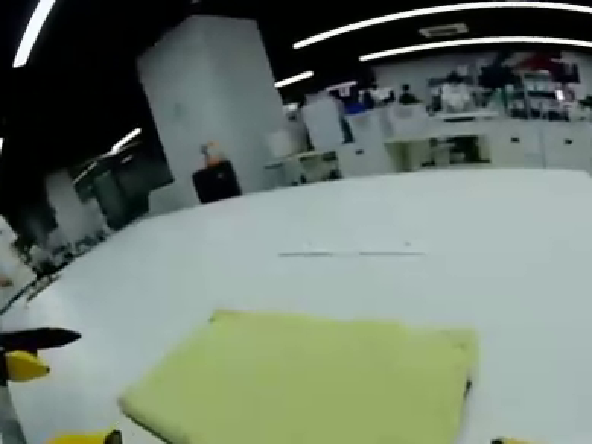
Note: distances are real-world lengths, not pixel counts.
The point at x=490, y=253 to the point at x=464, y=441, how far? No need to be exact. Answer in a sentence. It's about 324 mm.
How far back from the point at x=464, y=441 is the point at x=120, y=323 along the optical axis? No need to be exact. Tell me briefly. Something like 380 mm.
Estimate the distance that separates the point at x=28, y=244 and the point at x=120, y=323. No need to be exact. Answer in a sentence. I get 5110 mm.
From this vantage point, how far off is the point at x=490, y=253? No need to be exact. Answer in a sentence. I'd say 424 mm.
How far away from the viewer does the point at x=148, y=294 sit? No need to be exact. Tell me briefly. About 658 mm.
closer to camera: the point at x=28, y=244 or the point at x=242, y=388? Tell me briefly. Going with the point at x=242, y=388.
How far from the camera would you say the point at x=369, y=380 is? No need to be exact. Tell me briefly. Maybe 266 mm.
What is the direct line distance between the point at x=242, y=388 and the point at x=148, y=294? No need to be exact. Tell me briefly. Roughly 452 mm.
